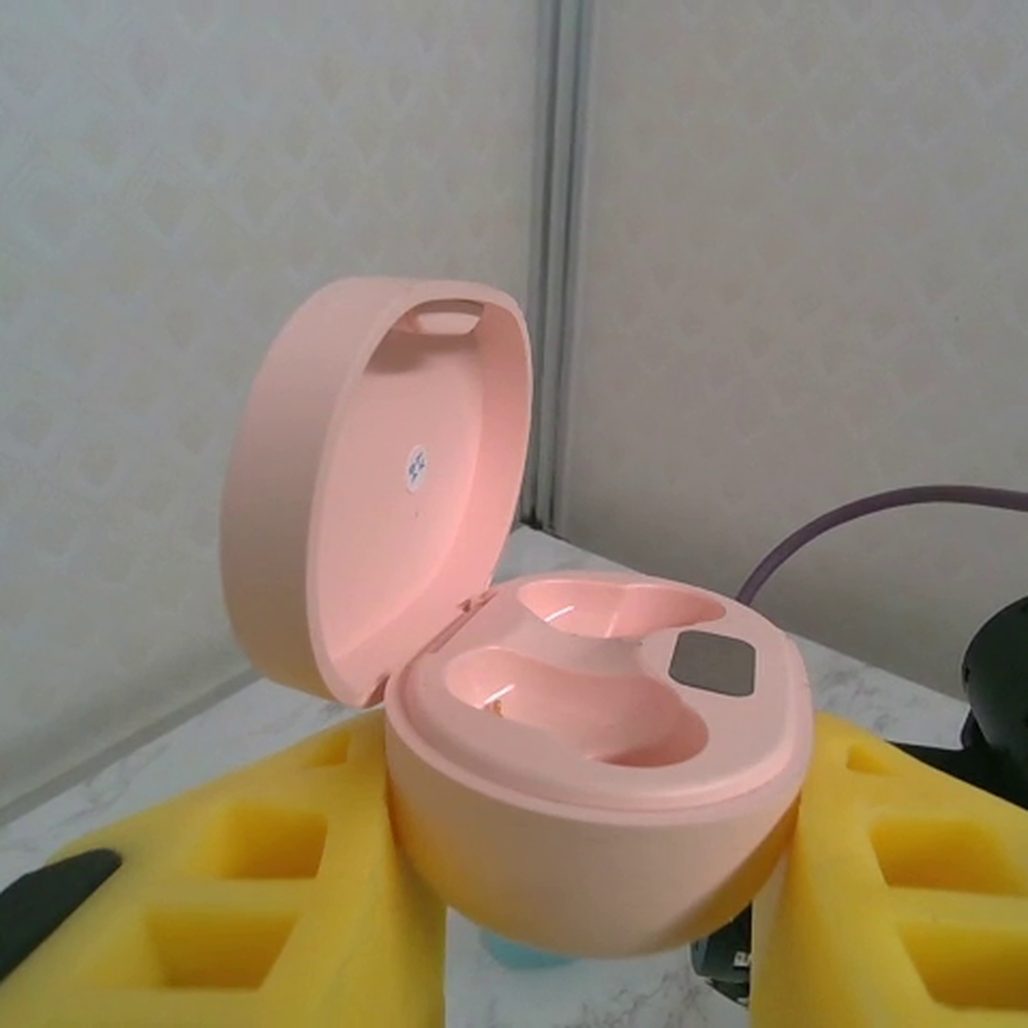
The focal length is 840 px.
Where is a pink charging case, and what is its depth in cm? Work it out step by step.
Pixel: (600, 733)
Opposite edges: (272, 348), (733, 915)
Size in the image = sqrt((733 - 272)**2 + (915 - 348)**2) = 731 px
Actual size ~ 6.4 cm
Depth = focal length * actual size / size in the image = 840 * 6.4 / 731 = 7.4 cm
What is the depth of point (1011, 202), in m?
0.586
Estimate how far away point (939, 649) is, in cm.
73.1
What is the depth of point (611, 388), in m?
0.832
